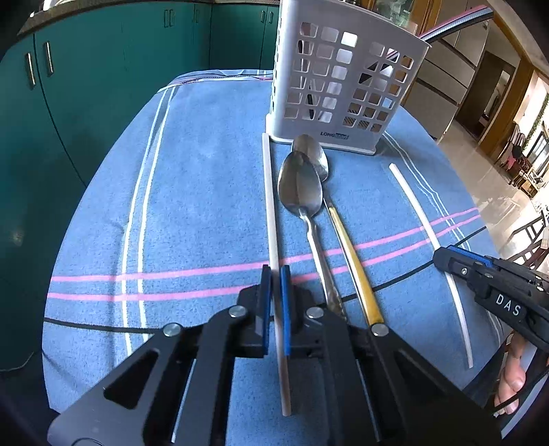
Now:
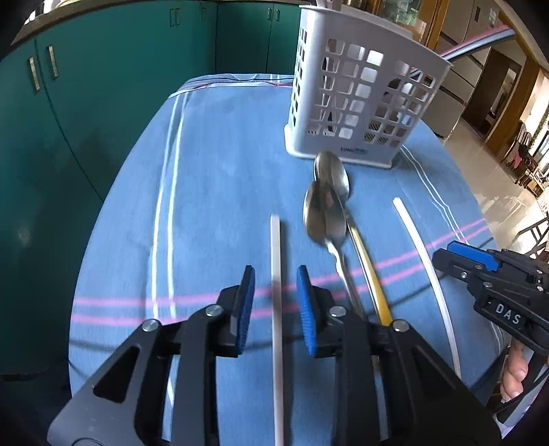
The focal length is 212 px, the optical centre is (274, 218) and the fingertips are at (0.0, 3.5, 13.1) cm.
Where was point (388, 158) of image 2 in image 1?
[372, 144]
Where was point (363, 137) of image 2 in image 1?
[343, 120]
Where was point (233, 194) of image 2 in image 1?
[209, 175]
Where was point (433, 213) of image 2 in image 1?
[421, 199]
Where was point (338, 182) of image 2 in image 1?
[315, 160]
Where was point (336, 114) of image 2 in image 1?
[314, 97]
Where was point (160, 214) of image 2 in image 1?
[137, 195]
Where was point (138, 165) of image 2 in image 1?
[121, 152]
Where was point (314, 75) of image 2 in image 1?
[290, 57]
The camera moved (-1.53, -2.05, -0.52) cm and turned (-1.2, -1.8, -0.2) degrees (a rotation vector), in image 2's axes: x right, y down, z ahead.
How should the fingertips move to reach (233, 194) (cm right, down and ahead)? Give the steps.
Same point in image 1: (209, 175)
Lens distortion: too large to triangulate
Depth by eye ≈ 18.3 cm
Right of the camera = (x - centre x) · depth / focal length = (233 - 274) · 18.3 / 212 = -3.5 cm
Down from the camera = (y - centre y) · depth / focal length = (194 - 218) · 18.3 / 212 = -2.1 cm
From the fingertips = (right, down, depth) - fingertips = (-3.5, -2.1, 18.3) - (0.0, 3.5, 13.1) = (-3.5, -5.6, 5.2) cm
Is that point where the fingertips would close? no
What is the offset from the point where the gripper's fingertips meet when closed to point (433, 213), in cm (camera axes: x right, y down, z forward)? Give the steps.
Same point in image 1: (421, 199)
Lens distortion: too large to triangulate
Depth by eye ≈ 20.3 cm
Right of the camera ≈ 19.3 cm
Down from the camera ≈ -0.6 cm
From the fingertips = (right, down, depth) - fingertips = (19.3, -0.6, 20.3) - (0.0, 3.5, 13.1) = (19.3, -4.1, 7.2) cm
Is that point where the fingertips would close? no
